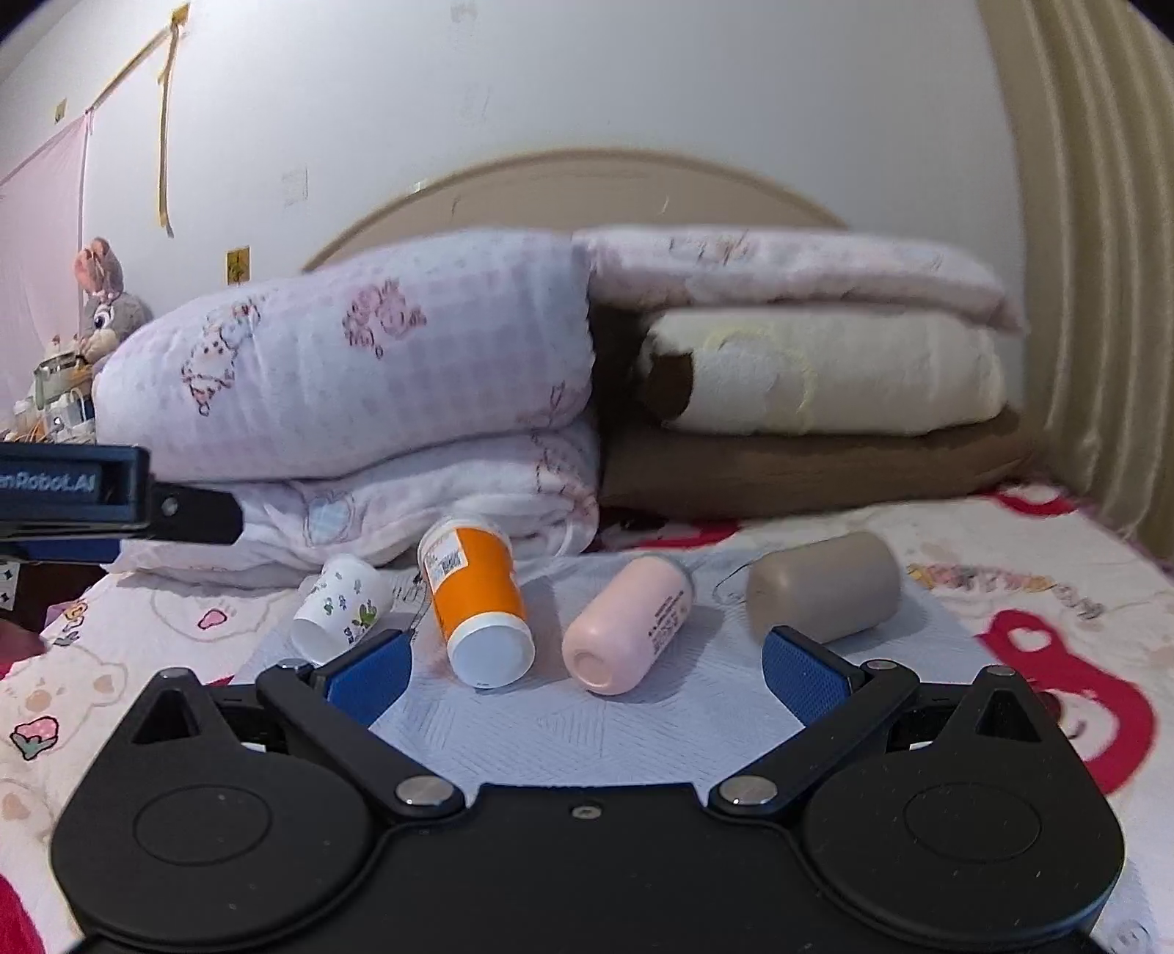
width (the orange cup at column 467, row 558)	6.4cm
